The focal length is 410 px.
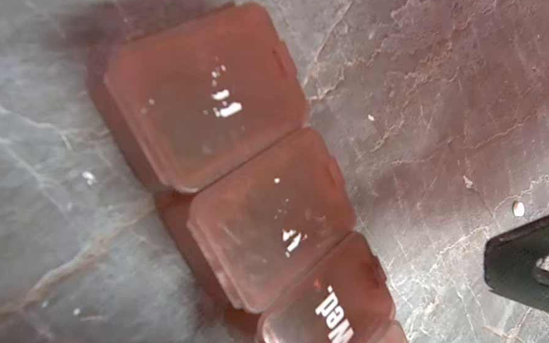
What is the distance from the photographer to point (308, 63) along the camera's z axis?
0.136m

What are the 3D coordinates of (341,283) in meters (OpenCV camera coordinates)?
(0.018, 0.027, 0.103)

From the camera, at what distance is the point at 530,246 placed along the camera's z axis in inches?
4.55

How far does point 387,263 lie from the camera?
145 millimetres

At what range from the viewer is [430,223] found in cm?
16.0

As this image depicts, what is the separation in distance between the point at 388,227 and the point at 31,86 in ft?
0.363

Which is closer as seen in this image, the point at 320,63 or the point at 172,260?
the point at 172,260

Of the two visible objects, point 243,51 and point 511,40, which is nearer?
point 243,51

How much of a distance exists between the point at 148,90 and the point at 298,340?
5.9 cm

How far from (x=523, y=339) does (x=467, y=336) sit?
1.97 inches

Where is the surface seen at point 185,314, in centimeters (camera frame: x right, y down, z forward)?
(-2.2, 3.4, 10.6)

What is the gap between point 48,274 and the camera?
0.093m

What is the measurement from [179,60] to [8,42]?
35 millimetres

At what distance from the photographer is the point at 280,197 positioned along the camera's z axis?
9.7 centimetres

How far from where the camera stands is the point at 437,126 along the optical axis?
0.168m

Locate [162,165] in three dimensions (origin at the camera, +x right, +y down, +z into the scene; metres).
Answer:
(-0.021, -0.001, 0.085)

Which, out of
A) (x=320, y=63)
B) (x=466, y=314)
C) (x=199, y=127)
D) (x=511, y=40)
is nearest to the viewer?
(x=199, y=127)

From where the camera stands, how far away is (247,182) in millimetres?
93

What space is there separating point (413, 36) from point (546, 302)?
0.340 feet

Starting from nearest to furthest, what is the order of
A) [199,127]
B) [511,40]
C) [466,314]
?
1. [199,127]
2. [466,314]
3. [511,40]

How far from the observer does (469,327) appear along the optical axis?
0.548 ft

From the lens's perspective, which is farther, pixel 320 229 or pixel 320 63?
pixel 320 63

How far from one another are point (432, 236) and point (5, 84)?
14.0 centimetres
